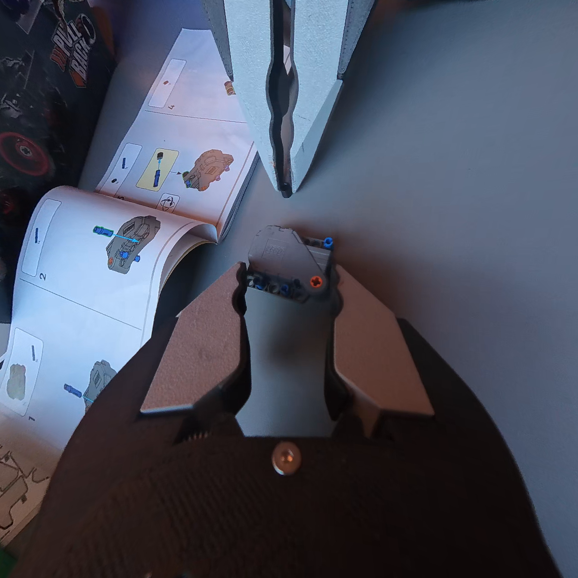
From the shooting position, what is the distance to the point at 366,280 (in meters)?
0.150

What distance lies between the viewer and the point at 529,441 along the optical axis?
0.385 ft

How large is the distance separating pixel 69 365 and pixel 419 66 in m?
0.320

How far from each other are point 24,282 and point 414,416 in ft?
0.791

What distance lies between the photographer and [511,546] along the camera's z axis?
0.137 feet

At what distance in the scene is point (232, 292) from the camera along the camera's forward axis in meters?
0.106

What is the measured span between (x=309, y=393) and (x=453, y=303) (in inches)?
3.82

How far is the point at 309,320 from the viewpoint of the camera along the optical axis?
150mm

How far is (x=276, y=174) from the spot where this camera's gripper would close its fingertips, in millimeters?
62

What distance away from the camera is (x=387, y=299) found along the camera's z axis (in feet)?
0.474

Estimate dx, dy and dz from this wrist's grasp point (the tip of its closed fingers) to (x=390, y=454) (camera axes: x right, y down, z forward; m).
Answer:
(0.022, 0.049, -0.102)

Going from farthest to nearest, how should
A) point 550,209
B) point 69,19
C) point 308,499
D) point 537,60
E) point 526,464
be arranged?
point 69,19, point 537,60, point 550,209, point 526,464, point 308,499

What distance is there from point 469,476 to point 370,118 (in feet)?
0.675

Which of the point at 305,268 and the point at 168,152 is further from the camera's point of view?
the point at 168,152

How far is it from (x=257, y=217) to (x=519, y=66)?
203 mm

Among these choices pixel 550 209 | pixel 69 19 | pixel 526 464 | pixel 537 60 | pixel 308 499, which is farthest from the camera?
pixel 69 19

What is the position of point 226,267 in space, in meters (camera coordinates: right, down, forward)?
(-0.044, -0.015, 0.169)

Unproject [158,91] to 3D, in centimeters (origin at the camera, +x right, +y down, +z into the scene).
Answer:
(-11.8, -17.9, 22.0)

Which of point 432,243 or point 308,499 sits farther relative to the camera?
point 432,243

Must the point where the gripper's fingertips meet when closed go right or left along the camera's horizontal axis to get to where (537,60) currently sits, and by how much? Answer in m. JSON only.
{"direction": "right", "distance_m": 0.166}

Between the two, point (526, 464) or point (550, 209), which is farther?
point (550, 209)

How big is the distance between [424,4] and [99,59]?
0.285m

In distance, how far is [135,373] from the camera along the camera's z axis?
71 mm

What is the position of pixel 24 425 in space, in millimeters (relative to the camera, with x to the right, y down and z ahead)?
(-179, 93, 164)

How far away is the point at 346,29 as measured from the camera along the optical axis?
11.2cm

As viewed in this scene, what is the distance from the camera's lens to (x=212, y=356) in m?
0.077

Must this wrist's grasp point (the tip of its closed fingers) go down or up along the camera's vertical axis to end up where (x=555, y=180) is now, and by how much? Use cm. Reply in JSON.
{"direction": "up", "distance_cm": 4.9}
